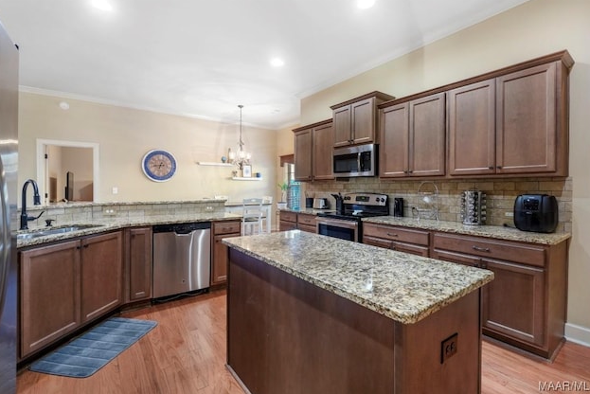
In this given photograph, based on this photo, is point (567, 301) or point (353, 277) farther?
point (567, 301)

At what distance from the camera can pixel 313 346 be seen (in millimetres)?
1242

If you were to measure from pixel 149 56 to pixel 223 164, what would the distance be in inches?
131

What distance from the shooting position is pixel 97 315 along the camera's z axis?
2.59 metres

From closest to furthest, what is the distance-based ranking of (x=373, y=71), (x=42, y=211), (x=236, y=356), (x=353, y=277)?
(x=353, y=277), (x=236, y=356), (x=42, y=211), (x=373, y=71)

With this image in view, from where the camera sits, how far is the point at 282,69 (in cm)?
411

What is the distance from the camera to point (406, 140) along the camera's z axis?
3.22 m

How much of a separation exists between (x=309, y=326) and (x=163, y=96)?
5.36 meters

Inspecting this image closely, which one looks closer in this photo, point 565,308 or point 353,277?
point 353,277

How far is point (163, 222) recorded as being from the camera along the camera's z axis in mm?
3115

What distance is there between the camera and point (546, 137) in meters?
2.19

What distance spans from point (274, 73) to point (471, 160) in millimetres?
3009

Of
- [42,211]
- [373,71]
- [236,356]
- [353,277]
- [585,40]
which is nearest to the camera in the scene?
[353,277]

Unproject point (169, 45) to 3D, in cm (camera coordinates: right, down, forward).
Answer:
(-155, -188, 342)

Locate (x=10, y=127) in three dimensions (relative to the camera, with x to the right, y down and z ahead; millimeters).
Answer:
(-1109, -272, 1079)

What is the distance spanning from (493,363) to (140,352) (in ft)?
9.02

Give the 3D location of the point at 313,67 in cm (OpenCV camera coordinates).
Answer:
(28, -191, 405)

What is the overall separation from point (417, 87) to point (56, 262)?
4.11 meters

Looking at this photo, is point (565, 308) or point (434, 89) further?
point (434, 89)

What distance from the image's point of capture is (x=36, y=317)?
207cm

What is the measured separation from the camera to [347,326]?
1083mm

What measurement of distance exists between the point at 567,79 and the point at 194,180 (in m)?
6.37

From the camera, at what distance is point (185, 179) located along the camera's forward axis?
6.43 m
